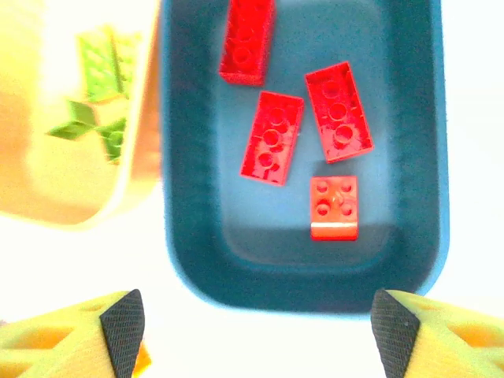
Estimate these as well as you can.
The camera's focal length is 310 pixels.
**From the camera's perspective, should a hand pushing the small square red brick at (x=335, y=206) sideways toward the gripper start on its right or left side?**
Right

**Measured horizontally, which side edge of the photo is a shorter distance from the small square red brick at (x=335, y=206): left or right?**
Right

